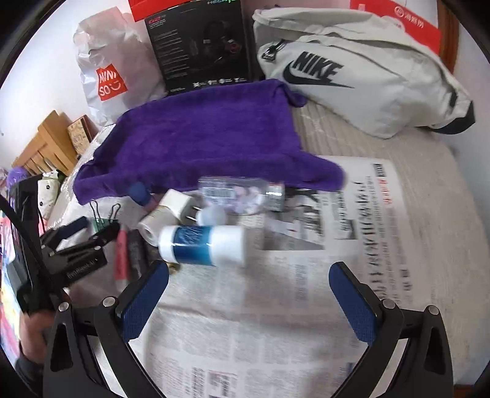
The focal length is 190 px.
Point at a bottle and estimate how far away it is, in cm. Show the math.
Location: (242, 195)
Endpoints: (201, 194), (284, 197)
Size in pixels = sqrt((284 - 201)**2 + (197 - 194)**2) = 83 px
Real size ~ 7.7 cm
Distance = focal length * real size / size in pixels = 190 * 7.7 / 83 = 17.6 cm
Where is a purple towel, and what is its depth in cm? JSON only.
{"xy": [237, 130], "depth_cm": 25.8}
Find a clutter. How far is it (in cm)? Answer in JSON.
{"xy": [121, 78], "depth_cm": 25.7}
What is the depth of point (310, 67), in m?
0.233
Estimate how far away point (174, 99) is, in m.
0.303
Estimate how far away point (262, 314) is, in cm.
13.6
